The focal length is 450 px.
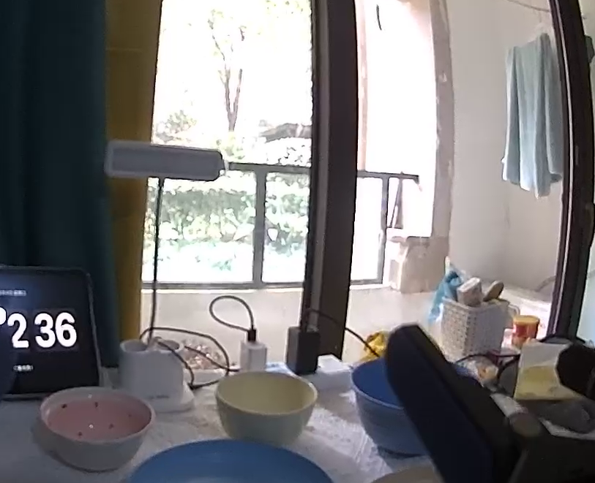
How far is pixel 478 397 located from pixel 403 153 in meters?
2.311

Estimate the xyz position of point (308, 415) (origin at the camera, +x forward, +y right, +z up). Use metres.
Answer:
(0.484, 0.019, -0.196)

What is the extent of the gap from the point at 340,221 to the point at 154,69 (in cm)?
42.3

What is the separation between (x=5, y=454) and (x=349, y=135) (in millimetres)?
729

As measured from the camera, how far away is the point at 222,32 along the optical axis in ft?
3.228

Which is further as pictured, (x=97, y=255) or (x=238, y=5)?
(x=238, y=5)

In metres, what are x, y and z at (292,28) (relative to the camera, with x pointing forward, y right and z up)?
(0.998, 0.005, 0.509)

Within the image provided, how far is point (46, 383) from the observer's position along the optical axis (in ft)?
1.607

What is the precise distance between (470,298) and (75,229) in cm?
63.0

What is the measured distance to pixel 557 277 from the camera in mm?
1205

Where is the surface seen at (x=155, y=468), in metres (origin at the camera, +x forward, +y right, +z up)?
(0.385, -0.126, -0.227)

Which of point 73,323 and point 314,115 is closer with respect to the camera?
point 73,323

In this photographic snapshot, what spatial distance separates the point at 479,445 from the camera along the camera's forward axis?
76 millimetres

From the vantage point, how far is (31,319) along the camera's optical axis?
507 millimetres

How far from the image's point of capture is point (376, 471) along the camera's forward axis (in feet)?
1.474

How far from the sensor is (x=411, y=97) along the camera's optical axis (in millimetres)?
2234

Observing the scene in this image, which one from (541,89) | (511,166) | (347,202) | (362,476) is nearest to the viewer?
(362,476)

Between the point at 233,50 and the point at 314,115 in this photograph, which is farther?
the point at 233,50

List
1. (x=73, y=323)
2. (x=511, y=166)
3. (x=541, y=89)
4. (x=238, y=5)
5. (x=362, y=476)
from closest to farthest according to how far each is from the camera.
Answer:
(x=362, y=476), (x=73, y=323), (x=238, y=5), (x=541, y=89), (x=511, y=166)

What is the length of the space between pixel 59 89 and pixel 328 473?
0.570m

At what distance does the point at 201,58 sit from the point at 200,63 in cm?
1.3

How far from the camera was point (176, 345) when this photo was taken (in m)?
0.612

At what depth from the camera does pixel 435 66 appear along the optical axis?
222.7cm
